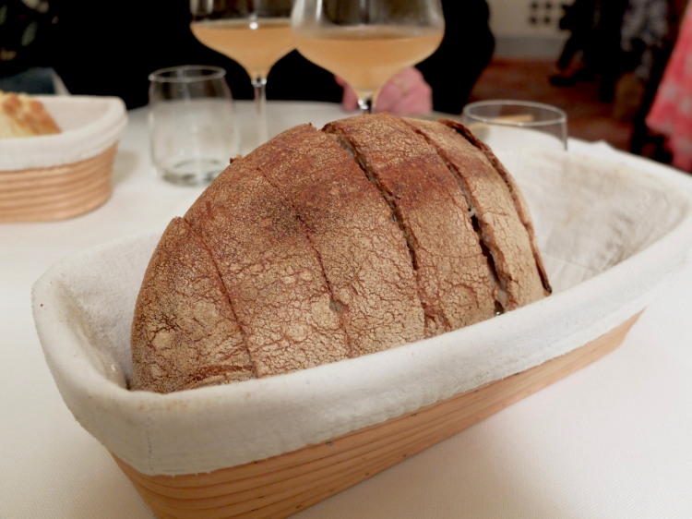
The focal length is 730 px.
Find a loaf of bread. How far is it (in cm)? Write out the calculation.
Position in the image: (333, 255)
Edges: (134, 318), (518, 192)
Span in the image = √((518 − 134)² + (318 − 192)²) = 404 px
True span ≈ 18.0 cm
Depth = focal length × true span / span in the image = 730 × 18.0 / 404 = 32.5 cm
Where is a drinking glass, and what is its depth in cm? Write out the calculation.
Position in the image: (191, 124)
Edges: (187, 66), (196, 185)
Span in the image = √((196 − 187)² + (185 − 66)²) = 119 px
True span ≈ 9.4 cm
Depth = focal length × true span / span in the image = 730 × 9.4 / 119 = 57.7 cm
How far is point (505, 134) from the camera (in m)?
0.50
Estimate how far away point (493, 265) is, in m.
0.35
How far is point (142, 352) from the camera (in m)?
0.32
